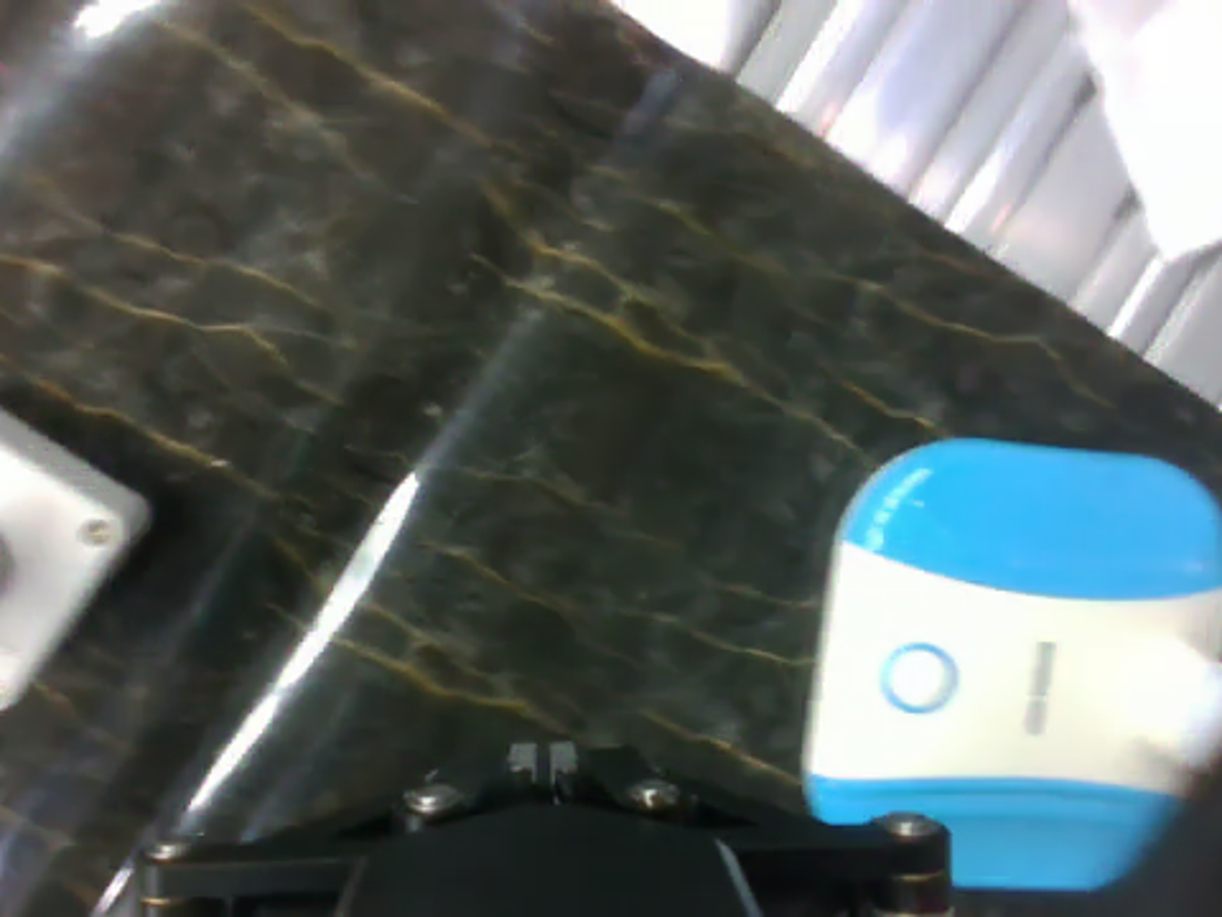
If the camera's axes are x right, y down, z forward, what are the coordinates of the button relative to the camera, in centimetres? (13.0, 8.4, 42.3)
